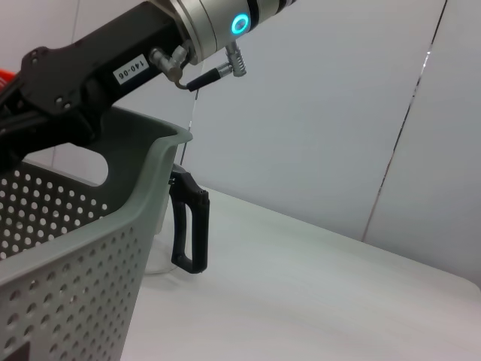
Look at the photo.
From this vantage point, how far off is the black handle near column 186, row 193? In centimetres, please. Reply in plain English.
From the lens, the black handle near column 186, row 193 is about 49 centimetres away.
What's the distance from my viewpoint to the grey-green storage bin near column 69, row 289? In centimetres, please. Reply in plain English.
From the viewpoint of this photo, the grey-green storage bin near column 69, row 289 is 21 centimetres away.
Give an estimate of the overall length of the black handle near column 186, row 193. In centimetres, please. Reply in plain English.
At full length, the black handle near column 186, row 193 measures close to 11 centimetres.
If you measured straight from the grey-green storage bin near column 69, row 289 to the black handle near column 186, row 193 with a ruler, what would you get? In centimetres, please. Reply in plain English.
The estimated distance from the black handle near column 186, row 193 to the grey-green storage bin near column 69, row 289 is 28 centimetres.
